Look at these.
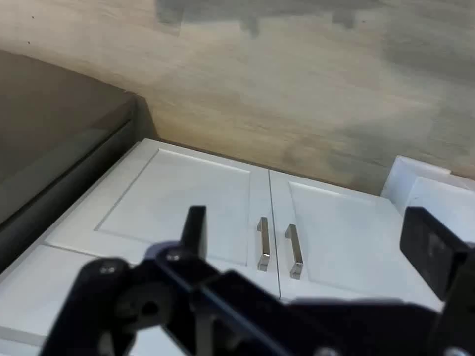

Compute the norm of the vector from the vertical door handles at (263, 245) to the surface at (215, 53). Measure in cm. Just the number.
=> 58
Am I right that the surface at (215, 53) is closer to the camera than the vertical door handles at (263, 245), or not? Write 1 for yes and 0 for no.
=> 0
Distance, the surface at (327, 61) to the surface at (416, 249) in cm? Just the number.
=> 93
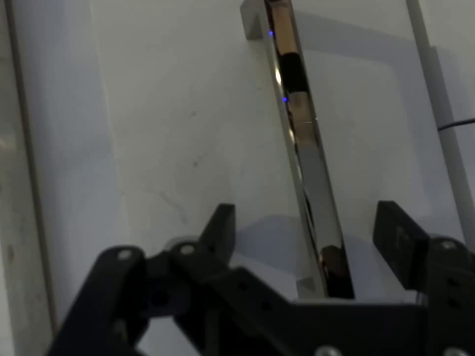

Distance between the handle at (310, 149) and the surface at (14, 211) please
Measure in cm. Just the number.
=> 12
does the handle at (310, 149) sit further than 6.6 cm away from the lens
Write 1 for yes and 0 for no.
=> 1
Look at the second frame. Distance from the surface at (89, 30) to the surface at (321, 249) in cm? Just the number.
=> 15
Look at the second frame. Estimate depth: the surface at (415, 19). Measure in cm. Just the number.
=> 19
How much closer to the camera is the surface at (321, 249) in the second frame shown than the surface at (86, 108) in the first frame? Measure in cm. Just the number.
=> 68
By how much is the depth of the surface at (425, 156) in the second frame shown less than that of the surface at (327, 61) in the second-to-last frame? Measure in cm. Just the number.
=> 82
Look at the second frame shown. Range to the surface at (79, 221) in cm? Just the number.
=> 17
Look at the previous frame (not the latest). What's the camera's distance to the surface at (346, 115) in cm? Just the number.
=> 105
